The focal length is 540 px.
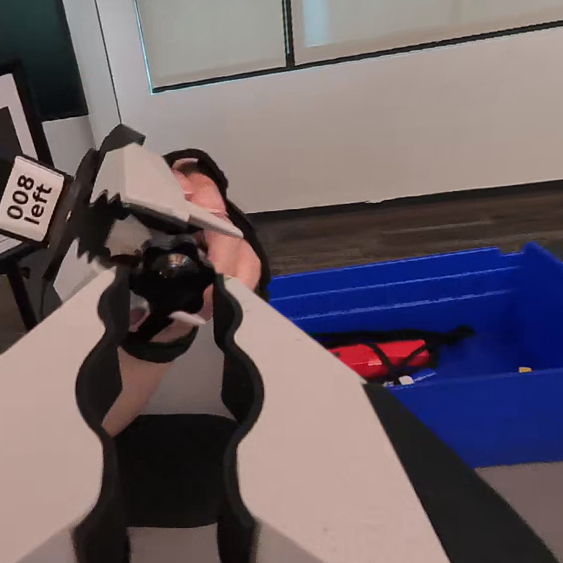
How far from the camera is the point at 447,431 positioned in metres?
0.448

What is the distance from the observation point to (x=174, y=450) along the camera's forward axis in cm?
48.2

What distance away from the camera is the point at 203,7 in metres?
2.677

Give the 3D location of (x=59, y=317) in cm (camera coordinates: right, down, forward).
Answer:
(-4.7, 0.8, 10.5)

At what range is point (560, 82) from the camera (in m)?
2.867

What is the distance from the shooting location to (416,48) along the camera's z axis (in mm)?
2806

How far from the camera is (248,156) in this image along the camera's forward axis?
2.934 meters

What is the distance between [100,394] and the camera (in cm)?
9.5

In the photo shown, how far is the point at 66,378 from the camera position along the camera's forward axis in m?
0.088

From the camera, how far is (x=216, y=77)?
280.9 centimetres
